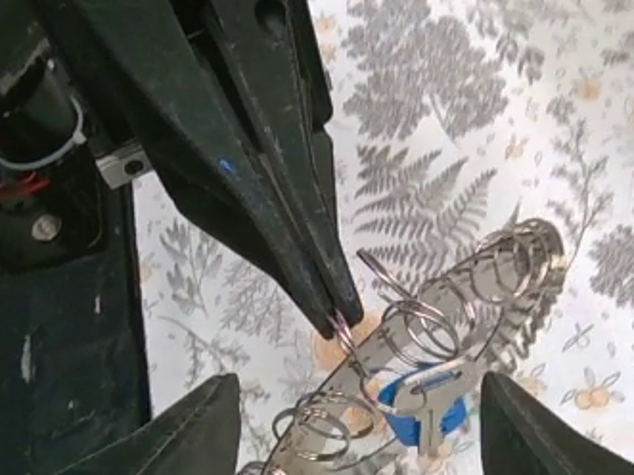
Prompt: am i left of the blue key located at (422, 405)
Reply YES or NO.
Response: YES.

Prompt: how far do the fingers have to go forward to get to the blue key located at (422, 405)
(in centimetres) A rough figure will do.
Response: 3 cm.

